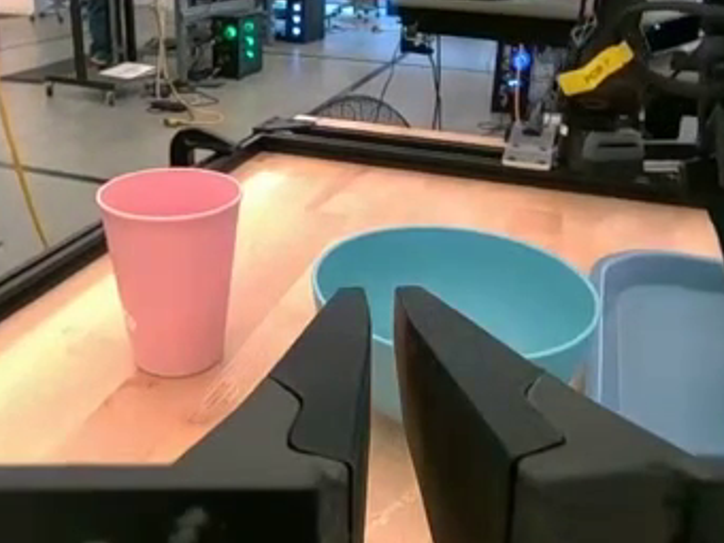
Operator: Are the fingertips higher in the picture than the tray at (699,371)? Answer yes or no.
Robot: Yes
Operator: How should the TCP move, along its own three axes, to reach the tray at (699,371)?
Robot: 9.5 inches to the right, 8.2 inches down and 11.0 inches forward
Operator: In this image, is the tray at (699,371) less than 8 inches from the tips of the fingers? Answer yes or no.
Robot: No
